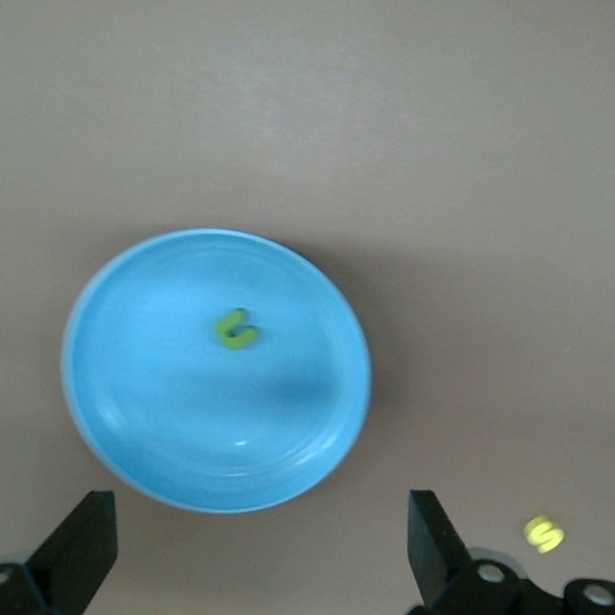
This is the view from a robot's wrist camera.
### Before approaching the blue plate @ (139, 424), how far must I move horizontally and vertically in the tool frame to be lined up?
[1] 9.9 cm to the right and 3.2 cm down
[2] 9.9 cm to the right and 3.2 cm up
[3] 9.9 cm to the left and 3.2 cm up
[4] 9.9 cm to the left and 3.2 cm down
[4] 9.9 cm to the left and 3.2 cm down

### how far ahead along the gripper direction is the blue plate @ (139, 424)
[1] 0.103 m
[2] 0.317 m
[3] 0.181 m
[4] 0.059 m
[3] 0.181 m

